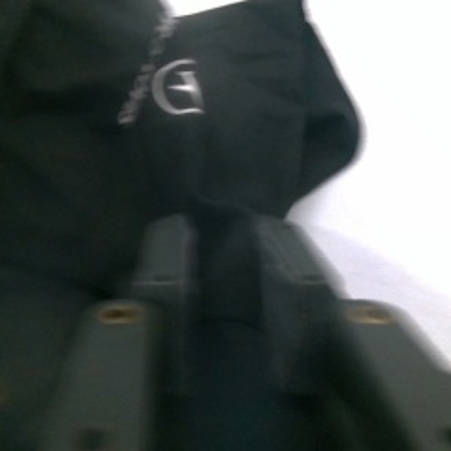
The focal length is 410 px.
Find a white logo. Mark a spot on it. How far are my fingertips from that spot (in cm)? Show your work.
Where the fingertips would meet: at (215, 248), depth ≈ 11.2 cm
White logo: at (190, 108), depth ≈ 15.1 cm
Forward = object depth − fingertip depth = 15.1 − 11.2 = 3.9 cm
Right of the fingertips ≈ -0.6 cm
Down from the fingertips ≈ -5.0 cm
Total distance = √(forward² + right² + down²) = √(3.9² + (-0.6)² + (-5.0)²) = 6.4 cm
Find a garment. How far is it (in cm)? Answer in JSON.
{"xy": [235, 124], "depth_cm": 14.8}
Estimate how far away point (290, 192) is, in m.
0.134
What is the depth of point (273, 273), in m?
0.084
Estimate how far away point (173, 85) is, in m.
0.160
